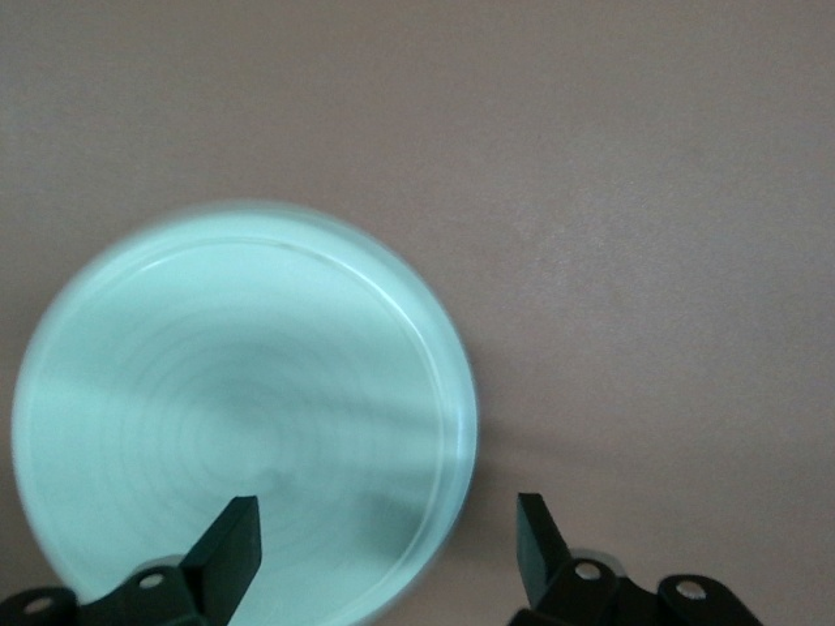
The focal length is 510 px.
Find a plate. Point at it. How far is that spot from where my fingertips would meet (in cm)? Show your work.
Where the fingertips would meet: pixel (389, 509), depth: about 16.4 cm
Plate: pixel (248, 348), depth: about 20.0 cm
Forward = object depth - fingertip depth = 20.0 - 16.4 = 3.6 cm
Right of the fingertips: about -5.8 cm
Down from the fingertips: about -5.0 cm
Straight-line distance = sqrt(forward^2 + right^2 + down^2) = sqrt(3.6^2 + (-5.8)^2 + (-5.0)^2) = 8.5 cm
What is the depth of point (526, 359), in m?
0.211
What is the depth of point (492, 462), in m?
0.213
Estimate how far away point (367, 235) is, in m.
0.210
